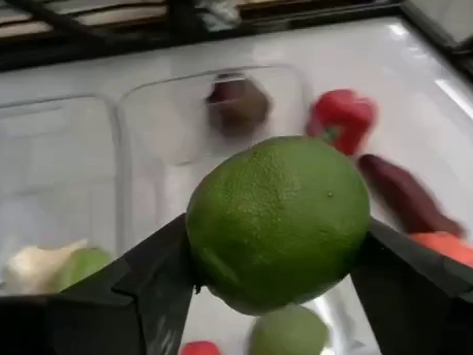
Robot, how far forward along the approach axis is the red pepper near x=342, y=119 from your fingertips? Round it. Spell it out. Twenty-six centimetres
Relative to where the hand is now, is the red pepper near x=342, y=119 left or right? Right
